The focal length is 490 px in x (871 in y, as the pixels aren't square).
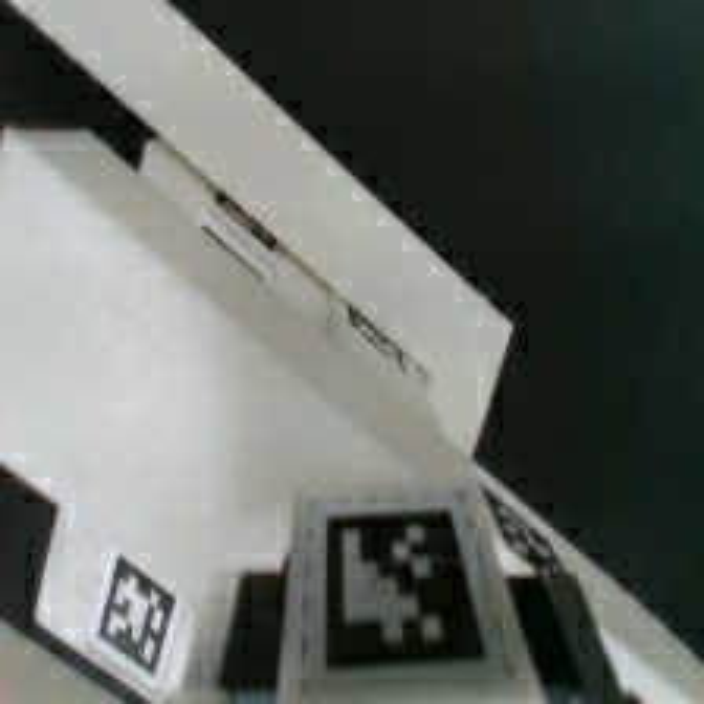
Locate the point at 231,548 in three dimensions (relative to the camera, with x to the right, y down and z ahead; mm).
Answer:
(-23, 21, 91)

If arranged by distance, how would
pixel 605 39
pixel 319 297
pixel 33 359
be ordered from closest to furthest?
pixel 33 359 → pixel 319 297 → pixel 605 39

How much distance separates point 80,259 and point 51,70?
111 millimetres

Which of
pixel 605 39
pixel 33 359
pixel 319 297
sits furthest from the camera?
pixel 605 39

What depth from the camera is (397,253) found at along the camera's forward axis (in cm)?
15.3

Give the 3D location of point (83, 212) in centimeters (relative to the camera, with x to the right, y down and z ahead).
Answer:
(-4.5, -1.3, 8.3)

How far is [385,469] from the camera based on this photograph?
0.09 metres

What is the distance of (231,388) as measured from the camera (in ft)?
0.29

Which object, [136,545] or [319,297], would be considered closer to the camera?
[136,545]

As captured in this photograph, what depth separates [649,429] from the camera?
0.641 feet

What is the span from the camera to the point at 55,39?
0.459ft

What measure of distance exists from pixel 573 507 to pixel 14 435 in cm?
18.5

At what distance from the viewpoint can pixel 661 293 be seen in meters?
0.19

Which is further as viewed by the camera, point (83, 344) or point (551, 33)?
point (551, 33)

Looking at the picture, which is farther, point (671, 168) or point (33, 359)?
point (671, 168)

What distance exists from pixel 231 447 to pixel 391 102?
10.9 cm

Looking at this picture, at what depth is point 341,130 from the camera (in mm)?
175

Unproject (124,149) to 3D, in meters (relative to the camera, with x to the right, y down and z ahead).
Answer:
(-0.080, -0.038, 0.172)

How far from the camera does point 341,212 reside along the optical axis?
5.92 inches

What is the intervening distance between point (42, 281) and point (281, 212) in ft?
0.24

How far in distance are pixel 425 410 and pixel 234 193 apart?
67mm

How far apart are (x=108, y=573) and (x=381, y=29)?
140 mm

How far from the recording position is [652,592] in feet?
0.67
